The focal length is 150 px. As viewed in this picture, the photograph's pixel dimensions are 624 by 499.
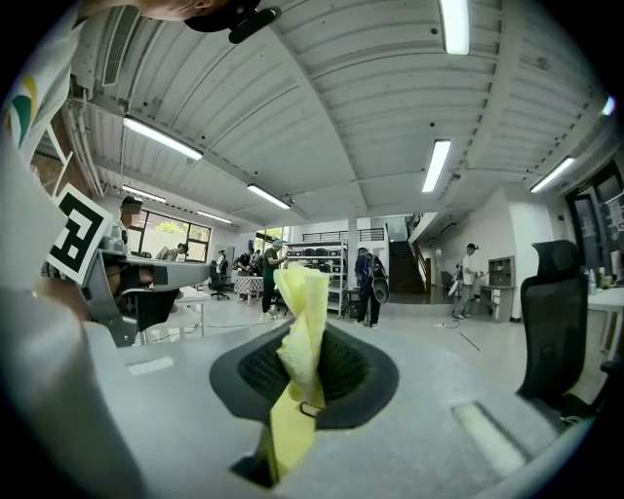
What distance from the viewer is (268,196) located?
2778 mm

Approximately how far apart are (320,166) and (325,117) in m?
1.10

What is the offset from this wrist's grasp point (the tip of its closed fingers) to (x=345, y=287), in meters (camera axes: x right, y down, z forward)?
(0.930, 1.013, 3.451)

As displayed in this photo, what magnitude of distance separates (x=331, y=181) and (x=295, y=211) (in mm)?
1580

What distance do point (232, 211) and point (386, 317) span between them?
5.14 metres

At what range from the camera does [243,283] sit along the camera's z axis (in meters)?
3.67

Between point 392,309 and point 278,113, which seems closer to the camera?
point 278,113

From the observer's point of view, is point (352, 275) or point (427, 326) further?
point (352, 275)

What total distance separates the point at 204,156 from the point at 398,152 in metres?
3.08

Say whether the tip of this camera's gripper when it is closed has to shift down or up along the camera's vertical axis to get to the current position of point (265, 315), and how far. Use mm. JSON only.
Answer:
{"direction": "down", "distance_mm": 1437}

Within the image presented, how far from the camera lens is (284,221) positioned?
495.4 centimetres

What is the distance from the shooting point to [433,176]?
5.510ft

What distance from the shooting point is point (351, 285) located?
3631 millimetres

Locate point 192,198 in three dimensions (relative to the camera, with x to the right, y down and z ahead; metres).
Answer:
(-3.147, -1.284, 3.259)

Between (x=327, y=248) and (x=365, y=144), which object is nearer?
(x=365, y=144)

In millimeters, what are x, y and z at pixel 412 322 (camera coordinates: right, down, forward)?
(2202, 1621, 2523)

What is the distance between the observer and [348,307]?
3362mm

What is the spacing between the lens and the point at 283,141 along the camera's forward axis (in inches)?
73.79

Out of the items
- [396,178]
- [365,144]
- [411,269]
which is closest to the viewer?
[365,144]

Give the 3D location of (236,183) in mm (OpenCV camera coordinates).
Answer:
(-1589, -1362, 2889)

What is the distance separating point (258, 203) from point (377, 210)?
3269 mm

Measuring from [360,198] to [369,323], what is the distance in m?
2.65

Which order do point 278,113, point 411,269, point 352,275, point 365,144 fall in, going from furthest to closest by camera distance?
point 411,269 > point 352,275 > point 365,144 > point 278,113

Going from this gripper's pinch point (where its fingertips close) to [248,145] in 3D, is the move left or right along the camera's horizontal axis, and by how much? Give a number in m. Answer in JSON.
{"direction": "left", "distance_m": 0.934}

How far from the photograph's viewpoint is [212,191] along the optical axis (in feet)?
10.35

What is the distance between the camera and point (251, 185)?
242.8cm

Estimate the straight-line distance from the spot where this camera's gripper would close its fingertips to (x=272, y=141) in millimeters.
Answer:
2428
